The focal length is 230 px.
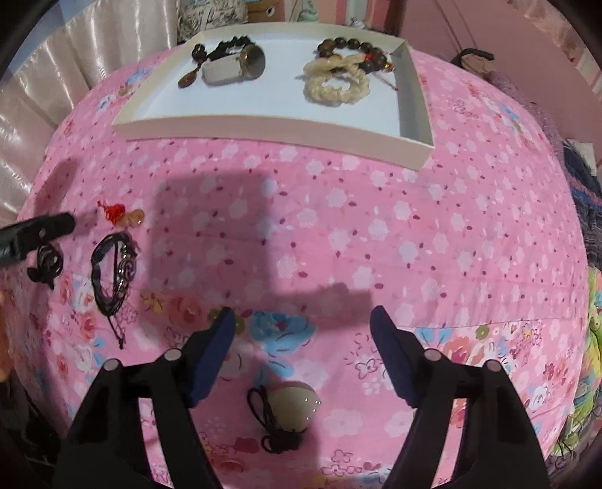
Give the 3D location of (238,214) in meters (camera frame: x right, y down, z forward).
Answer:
(-0.047, -0.024, 0.168)

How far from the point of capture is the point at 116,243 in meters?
0.149

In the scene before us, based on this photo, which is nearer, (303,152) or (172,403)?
(172,403)

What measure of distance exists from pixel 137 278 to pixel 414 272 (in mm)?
216

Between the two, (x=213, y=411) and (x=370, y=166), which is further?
(x=370, y=166)

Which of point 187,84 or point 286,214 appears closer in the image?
point 286,214

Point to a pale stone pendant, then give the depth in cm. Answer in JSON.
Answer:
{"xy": [295, 408], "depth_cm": 12.5}

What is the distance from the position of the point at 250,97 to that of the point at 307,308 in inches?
8.48

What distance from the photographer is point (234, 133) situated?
18.1cm

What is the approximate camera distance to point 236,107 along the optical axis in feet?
0.665

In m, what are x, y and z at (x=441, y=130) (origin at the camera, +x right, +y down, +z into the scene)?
(0.147, -0.123, 0.188)

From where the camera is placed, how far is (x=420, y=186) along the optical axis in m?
0.173

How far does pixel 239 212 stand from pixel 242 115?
0.078 meters

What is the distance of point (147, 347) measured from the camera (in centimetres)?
13.7

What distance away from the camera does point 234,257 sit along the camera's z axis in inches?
6.26

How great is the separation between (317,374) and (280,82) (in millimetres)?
282

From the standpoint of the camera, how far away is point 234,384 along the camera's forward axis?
0.133 m

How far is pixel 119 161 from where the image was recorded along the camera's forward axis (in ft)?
0.632
